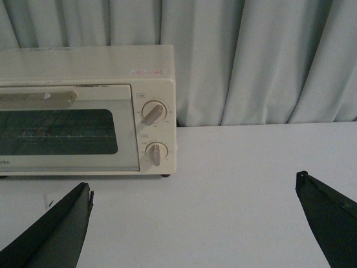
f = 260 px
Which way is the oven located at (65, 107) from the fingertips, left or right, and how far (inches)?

Left by 5.6 in

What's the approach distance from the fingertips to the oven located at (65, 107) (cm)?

About 24.3 cm

